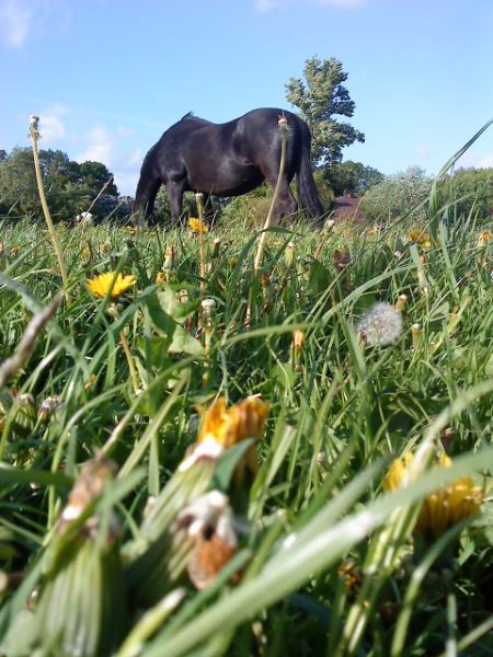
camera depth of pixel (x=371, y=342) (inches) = 39.4
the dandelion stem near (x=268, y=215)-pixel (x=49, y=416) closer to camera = pixel (x=49, y=416)
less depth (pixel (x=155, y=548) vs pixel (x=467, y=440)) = pixel (x=155, y=548)
